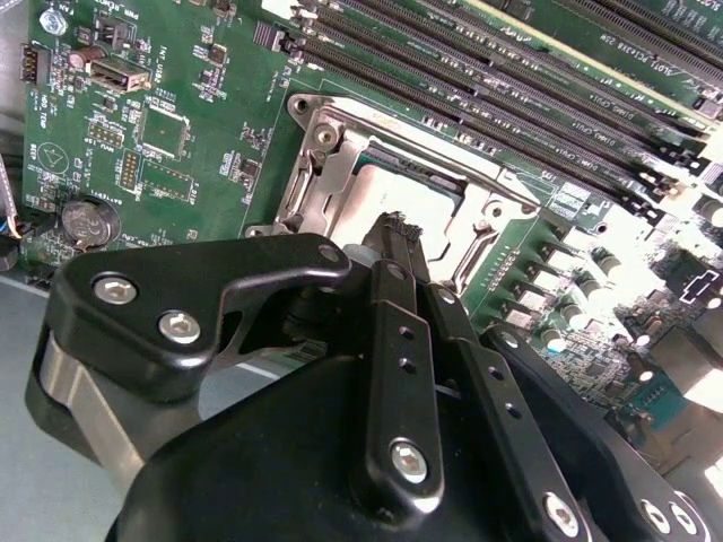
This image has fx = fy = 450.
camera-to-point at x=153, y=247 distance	84 mm
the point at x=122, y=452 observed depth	62 mm
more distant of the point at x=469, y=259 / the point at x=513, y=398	the point at x=469, y=259
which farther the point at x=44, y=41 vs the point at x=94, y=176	the point at x=94, y=176
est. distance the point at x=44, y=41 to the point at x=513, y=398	188 mm
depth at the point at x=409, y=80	152 mm
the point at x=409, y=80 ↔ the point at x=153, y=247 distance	106 mm
